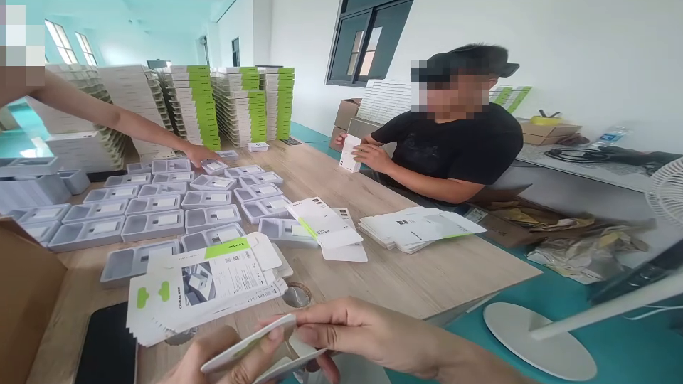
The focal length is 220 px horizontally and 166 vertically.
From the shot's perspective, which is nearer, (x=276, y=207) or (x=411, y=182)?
(x=276, y=207)

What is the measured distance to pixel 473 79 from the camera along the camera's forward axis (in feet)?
2.719

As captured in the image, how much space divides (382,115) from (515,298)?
1.824 m

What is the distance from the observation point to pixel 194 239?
436 mm

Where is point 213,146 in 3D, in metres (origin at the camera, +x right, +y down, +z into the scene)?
(-0.576, -0.279, 0.887)

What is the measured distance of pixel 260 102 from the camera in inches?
36.43

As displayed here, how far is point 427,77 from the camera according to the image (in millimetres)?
849

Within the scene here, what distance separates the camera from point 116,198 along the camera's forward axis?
47.6 centimetres

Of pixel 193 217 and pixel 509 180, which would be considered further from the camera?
pixel 509 180

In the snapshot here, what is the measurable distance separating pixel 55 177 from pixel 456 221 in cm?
111.7

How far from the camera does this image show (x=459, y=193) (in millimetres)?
915

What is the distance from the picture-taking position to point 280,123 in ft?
3.702

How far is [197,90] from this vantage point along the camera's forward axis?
0.697 meters

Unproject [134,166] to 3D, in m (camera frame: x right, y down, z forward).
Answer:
(-0.786, -0.123, 0.640)

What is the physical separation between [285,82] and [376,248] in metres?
0.997

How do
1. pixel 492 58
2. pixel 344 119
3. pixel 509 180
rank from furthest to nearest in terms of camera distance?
pixel 344 119 > pixel 509 180 > pixel 492 58

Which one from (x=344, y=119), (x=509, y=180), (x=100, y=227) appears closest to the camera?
(x=100, y=227)

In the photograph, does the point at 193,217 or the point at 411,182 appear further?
the point at 411,182

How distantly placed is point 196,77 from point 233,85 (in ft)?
0.665

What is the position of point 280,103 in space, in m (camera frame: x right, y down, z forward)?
(-0.289, -0.594, 1.036)

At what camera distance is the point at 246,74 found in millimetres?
859

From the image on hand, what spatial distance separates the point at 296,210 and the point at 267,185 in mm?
207

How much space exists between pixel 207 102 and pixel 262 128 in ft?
1.016
